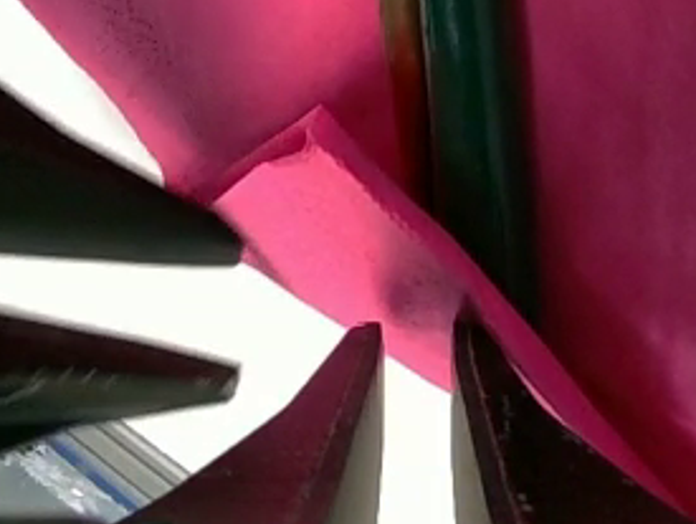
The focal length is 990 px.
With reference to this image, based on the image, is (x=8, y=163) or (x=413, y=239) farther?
(x=8, y=163)

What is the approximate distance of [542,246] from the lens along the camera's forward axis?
143 mm

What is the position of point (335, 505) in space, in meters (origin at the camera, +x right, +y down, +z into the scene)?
(-0.001, 0.020, 0.083)

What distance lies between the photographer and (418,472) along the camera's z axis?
0.225 metres

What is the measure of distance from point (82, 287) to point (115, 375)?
13.4 centimetres

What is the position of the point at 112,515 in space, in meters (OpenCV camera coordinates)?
(-0.100, 0.107, 0.433)

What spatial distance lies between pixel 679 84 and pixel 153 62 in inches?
4.44

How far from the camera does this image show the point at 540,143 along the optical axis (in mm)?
132

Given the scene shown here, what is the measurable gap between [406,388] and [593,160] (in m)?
0.093

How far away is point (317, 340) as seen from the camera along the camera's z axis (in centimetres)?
22.0

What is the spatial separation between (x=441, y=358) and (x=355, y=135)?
0.128 feet

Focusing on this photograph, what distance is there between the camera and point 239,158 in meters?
0.185

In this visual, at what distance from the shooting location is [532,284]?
0.477ft

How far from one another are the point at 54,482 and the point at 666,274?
1.288 feet

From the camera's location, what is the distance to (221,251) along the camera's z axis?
7.39 inches

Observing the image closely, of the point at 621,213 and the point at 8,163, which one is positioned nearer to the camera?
the point at 621,213

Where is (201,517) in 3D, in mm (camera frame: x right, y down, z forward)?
(-11, 20, 80)

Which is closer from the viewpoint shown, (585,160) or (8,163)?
(585,160)

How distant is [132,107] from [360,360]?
0.104 meters

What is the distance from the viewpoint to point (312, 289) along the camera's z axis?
184mm

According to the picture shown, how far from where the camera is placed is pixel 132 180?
0.181 metres
